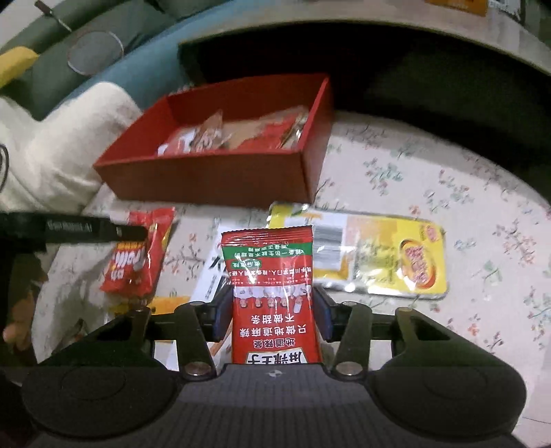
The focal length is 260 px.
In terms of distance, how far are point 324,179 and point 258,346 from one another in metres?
0.18

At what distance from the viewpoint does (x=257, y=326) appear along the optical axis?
13.1 cm

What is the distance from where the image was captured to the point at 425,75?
0.660ft

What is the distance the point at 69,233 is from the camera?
132 mm

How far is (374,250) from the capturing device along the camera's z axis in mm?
189

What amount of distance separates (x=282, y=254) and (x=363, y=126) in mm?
235

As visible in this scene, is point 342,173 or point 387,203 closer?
point 387,203

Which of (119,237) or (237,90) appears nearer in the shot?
(119,237)

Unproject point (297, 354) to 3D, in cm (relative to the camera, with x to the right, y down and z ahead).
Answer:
(1.2, 6.4, 12.5)

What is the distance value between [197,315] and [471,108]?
30.9 centimetres

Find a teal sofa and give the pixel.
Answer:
(137,51)

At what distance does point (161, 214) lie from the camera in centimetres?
24.7

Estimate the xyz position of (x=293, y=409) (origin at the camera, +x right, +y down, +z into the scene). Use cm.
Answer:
(0.4, 3.6, 4.4)

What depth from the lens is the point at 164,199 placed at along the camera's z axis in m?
0.29

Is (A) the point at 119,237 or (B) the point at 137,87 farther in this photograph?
(B) the point at 137,87

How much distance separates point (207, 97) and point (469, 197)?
38.0cm

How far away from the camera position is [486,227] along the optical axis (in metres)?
0.18

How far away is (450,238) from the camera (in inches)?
7.30

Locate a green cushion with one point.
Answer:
(51, 69)
